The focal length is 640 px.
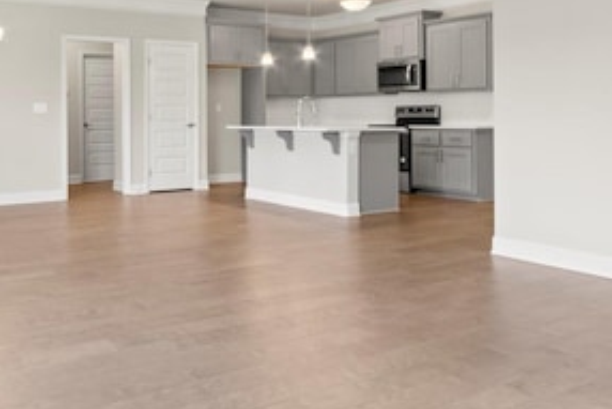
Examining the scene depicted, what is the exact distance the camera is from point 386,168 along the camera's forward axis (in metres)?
7.27

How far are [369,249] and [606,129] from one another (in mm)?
1825

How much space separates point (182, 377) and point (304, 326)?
0.84m

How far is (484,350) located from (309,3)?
6908 millimetres

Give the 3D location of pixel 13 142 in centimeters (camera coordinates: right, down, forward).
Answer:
(-353, -74, 726)

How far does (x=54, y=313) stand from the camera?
3.36m

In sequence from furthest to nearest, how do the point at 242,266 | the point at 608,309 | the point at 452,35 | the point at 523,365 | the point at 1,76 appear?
the point at 452,35
the point at 1,76
the point at 242,266
the point at 608,309
the point at 523,365

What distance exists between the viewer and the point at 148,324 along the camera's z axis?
10.7 feet

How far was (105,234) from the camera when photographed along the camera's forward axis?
18.3ft

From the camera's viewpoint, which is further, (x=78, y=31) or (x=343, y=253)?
(x=78, y=31)

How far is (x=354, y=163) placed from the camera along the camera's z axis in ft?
22.5

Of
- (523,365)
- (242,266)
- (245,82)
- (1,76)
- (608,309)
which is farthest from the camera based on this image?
(245,82)

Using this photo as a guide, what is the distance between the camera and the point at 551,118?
4.77m

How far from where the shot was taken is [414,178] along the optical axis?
9.10 metres

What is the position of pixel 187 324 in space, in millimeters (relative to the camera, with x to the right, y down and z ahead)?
(-616, 594, 3285)

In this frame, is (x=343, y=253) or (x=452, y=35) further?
(x=452, y=35)

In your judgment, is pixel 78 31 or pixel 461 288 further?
pixel 78 31

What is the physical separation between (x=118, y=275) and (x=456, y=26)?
5933 mm

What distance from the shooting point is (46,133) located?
7512 millimetres

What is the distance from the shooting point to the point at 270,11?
9.67 meters

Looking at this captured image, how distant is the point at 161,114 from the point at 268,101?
7.66 feet

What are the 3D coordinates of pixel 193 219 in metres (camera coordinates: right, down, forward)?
(-1.17, 0.14, 6.50)

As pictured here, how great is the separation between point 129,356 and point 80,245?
8.27 ft
